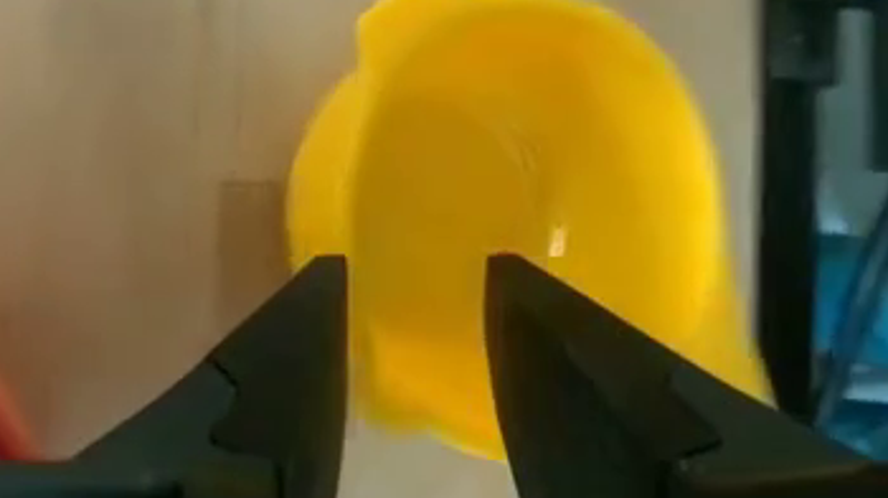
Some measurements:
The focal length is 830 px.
- The yellow cup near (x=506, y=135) — how much sideways and how much up or down to line up?
- 2.0 cm right, 0.3 cm up.
- The yellow cup: still ahead of the fingertips after they advance 3 cm in the direction they face? (yes/no)
- Yes.
